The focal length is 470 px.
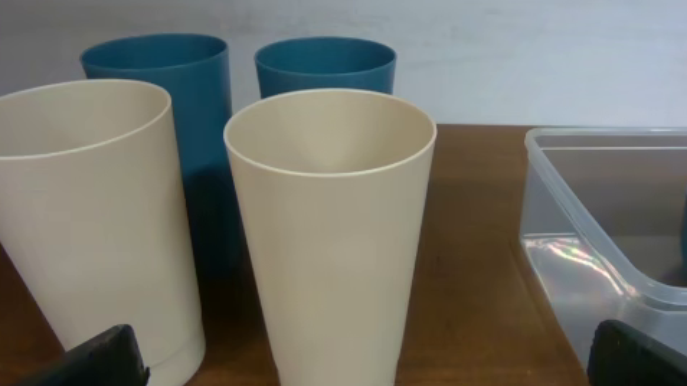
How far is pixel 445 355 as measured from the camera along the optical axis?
0.993 ft

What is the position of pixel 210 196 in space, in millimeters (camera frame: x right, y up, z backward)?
(-93, -2, -335)

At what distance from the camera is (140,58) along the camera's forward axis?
0.332 m

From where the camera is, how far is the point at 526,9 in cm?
54.6

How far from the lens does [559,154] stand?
0.360 metres

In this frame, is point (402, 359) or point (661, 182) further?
point (661, 182)

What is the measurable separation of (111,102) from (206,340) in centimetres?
16.4

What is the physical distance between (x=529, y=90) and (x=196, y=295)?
19.57 inches

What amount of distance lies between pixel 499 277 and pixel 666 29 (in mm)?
426

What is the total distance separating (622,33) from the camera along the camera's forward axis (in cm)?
55.3

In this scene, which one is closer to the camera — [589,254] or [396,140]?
[396,140]

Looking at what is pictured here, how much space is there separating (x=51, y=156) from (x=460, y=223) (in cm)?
33.2

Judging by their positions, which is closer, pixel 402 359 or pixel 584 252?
pixel 584 252

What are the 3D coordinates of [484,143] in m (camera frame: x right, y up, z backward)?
(0.176, 0.062, -0.572)

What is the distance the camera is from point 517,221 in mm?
431

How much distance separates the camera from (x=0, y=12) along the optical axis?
58.8 cm

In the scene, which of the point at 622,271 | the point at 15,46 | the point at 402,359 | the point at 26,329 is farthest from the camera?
the point at 15,46

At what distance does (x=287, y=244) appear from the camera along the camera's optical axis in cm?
18.9

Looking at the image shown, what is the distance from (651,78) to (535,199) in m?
0.376

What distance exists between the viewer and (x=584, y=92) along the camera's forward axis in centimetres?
59.5

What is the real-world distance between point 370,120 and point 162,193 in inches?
4.22

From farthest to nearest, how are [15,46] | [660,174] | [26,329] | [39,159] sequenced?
[15,46] → [660,174] → [26,329] → [39,159]

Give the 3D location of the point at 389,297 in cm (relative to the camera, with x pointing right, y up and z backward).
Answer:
(2.1, -4.7, -21.3)
